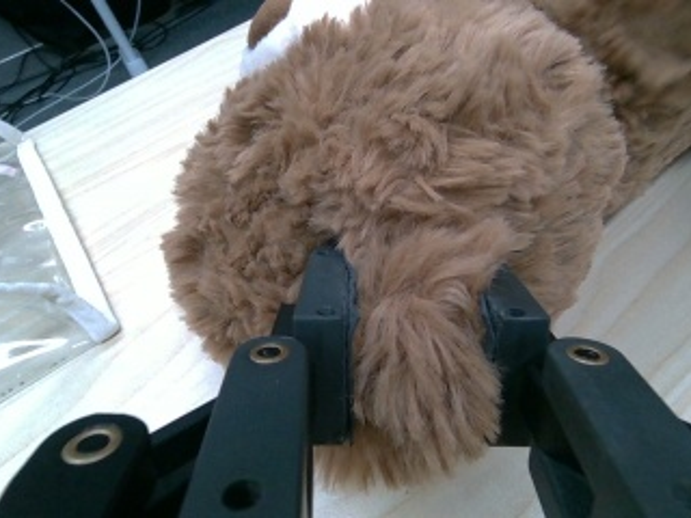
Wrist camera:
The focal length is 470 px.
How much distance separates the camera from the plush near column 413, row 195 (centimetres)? approximately 8.8cm
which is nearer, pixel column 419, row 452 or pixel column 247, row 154 pixel column 419, row 452
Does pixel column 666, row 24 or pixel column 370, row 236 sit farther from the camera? pixel column 666, row 24
